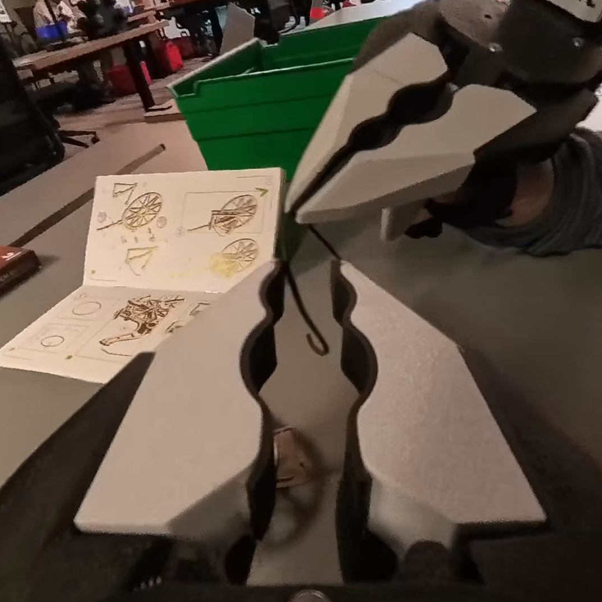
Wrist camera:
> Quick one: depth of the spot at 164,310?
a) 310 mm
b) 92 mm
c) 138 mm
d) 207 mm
a
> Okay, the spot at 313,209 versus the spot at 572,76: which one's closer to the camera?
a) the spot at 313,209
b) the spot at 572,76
a
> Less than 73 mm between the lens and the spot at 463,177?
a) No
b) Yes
a
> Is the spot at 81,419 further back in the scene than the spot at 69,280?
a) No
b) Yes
a
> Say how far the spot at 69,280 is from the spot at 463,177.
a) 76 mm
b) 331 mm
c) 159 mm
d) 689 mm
b
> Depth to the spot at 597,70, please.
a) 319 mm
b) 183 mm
b
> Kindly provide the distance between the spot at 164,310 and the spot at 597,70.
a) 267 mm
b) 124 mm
a
